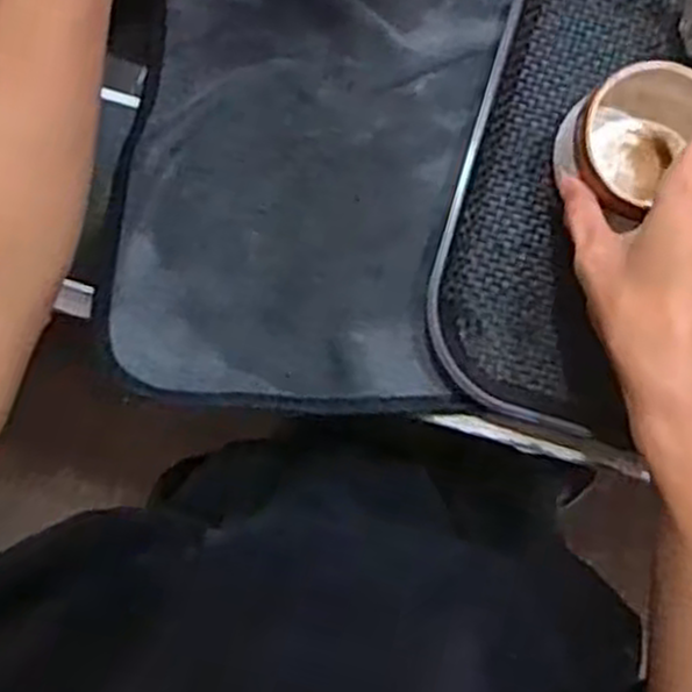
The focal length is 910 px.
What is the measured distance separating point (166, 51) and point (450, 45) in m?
0.148

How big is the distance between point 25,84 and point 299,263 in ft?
0.566

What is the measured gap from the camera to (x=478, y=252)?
454 millimetres

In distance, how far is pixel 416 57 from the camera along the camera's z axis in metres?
0.457

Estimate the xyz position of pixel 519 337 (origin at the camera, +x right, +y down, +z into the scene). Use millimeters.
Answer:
(87, -5, 454)

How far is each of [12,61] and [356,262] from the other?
0.642 feet

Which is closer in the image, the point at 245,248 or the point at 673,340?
the point at 673,340

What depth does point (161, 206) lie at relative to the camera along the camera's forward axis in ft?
1.554

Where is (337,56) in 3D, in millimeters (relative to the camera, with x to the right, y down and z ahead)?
(-5, -151, 462)

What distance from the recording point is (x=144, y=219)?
0.473 metres

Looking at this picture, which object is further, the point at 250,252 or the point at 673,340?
the point at 250,252

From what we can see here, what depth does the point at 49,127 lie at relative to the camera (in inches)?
13.92

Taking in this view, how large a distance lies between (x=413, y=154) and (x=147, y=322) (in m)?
0.158

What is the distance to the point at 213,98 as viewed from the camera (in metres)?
0.467

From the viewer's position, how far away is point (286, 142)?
468 mm

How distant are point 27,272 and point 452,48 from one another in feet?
0.755

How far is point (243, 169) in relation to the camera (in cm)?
47.1

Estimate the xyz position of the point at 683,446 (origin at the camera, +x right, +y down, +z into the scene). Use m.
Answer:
(0.126, 0.037, 0.338)

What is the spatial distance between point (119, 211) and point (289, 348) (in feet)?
0.361

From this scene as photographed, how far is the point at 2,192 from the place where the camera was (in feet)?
1.178
